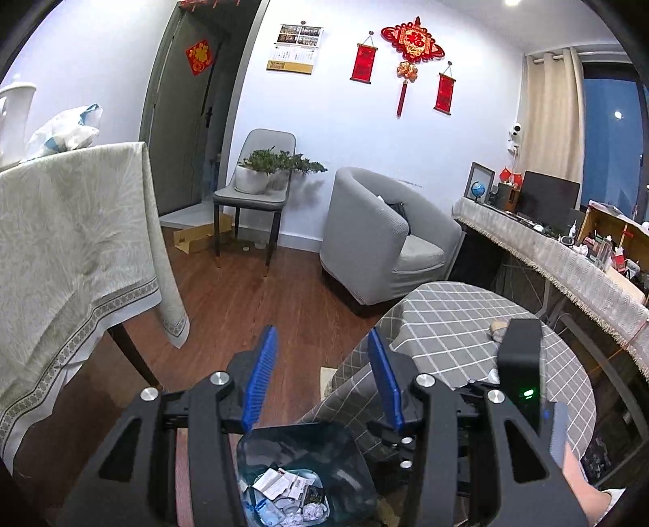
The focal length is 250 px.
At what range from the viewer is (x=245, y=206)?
123.8cm

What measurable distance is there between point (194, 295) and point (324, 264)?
0.72 meters

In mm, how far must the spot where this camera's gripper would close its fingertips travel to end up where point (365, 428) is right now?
332

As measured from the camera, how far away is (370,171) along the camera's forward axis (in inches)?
63.34

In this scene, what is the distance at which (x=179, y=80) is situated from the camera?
146.0 cm

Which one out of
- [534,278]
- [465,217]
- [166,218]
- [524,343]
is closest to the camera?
[524,343]

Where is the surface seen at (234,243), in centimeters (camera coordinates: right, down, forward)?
(-62.9, -17.6, 169.4)

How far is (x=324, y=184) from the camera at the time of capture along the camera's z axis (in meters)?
1.66

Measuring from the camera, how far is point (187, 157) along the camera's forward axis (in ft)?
6.69

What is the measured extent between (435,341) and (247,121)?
5.639 feet

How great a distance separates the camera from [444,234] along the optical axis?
4.475 ft

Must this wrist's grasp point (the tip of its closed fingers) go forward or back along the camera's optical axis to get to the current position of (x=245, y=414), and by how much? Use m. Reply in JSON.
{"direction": "back", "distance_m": 0.065}

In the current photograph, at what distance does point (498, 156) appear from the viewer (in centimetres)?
149.3

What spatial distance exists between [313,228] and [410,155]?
0.88 m

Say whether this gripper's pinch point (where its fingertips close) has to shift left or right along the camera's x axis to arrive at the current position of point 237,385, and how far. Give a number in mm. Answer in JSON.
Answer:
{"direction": "left", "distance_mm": 30}

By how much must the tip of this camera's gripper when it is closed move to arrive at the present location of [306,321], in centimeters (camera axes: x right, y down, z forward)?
(-7.6, 20.9, 99.8)

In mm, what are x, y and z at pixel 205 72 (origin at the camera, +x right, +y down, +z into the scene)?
(-1153, -1933, 1673)

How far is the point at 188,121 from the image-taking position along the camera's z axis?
1.84m

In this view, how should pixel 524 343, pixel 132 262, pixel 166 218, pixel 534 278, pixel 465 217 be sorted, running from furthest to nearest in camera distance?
pixel 166 218 → pixel 465 217 → pixel 534 278 → pixel 132 262 → pixel 524 343

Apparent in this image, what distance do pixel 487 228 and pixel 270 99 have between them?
65.54 inches

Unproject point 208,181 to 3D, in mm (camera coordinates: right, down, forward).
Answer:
(-1291, -989, 2496)

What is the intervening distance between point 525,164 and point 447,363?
2.06m

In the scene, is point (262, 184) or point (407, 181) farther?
point (407, 181)

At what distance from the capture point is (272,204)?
1.25 m

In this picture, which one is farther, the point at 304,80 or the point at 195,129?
the point at 195,129

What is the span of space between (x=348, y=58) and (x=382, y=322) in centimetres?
171.0

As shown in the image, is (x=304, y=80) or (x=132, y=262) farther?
(x=304, y=80)
